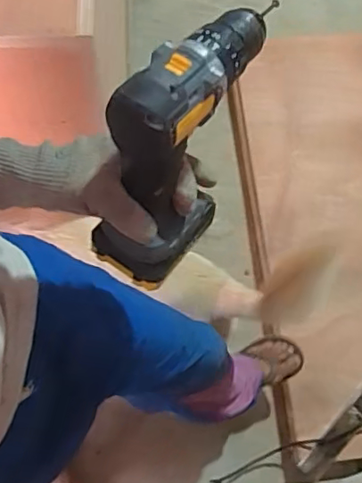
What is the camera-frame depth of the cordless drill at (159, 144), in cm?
45.3
